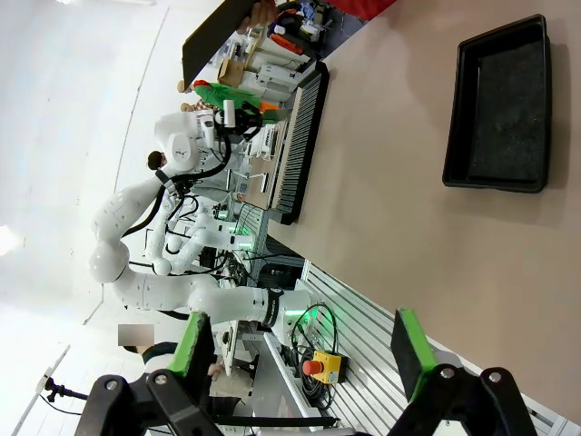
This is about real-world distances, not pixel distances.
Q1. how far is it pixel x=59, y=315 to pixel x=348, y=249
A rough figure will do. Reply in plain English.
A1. About 5.0 m.

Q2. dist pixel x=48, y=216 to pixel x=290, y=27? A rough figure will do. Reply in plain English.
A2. About 4.6 m.

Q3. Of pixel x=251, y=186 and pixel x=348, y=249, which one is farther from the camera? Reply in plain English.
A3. I'd go with pixel x=251, y=186.

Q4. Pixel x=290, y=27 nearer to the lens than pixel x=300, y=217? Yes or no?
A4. no

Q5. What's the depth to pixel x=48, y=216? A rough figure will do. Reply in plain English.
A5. Maybe 4.3 m.

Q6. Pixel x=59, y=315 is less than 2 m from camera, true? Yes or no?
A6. no

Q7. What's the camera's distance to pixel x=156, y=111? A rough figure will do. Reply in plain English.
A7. Roughly 4.5 m from the viewpoint.

